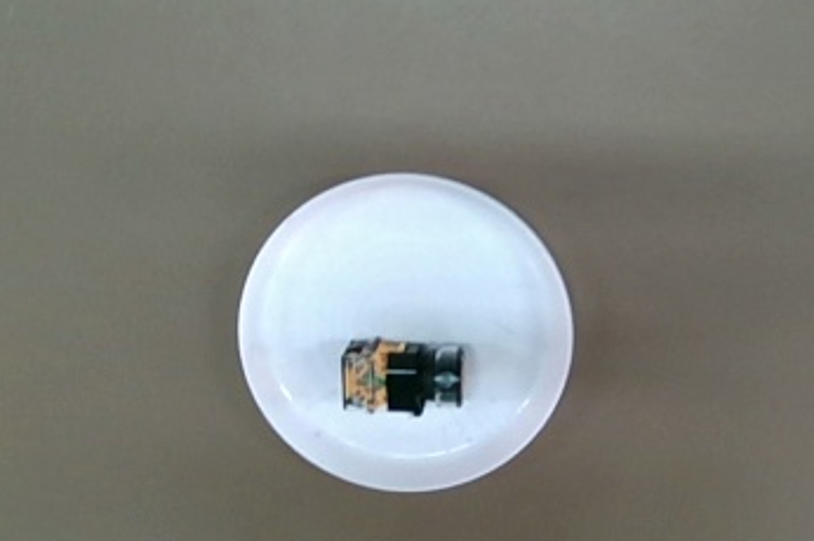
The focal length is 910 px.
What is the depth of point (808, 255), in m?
0.508
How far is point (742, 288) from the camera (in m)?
0.513
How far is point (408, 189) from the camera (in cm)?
49.0
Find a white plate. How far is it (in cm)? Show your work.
Pixel: (398, 257)
Opposite edges: (238, 332), (570, 332)
Apparent size = 570 − 238 = 332 px
True size ≈ 18.4 cm
Distance = focal length × true size / apparent size = 910 × 18.4 / 332 = 50.4 cm
